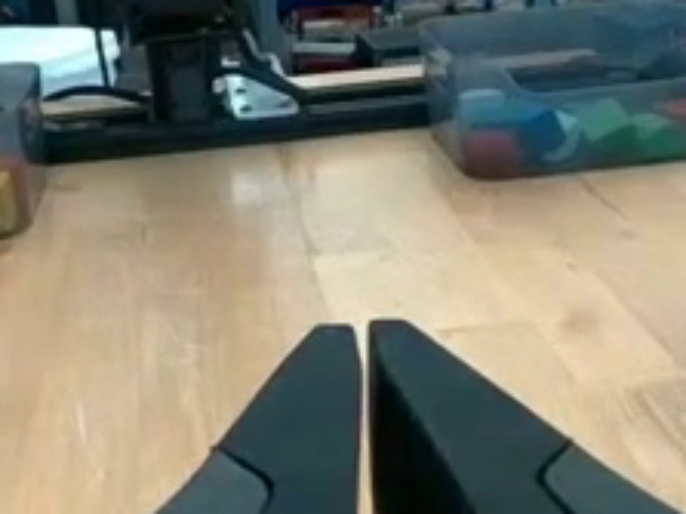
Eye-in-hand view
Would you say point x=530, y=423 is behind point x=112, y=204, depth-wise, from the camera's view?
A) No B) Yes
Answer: A) No
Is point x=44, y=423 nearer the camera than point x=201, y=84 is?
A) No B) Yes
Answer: B) Yes
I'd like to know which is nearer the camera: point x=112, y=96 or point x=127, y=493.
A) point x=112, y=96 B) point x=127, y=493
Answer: B) point x=127, y=493
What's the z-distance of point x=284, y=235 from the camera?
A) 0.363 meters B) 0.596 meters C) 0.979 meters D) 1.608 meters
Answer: B) 0.596 meters
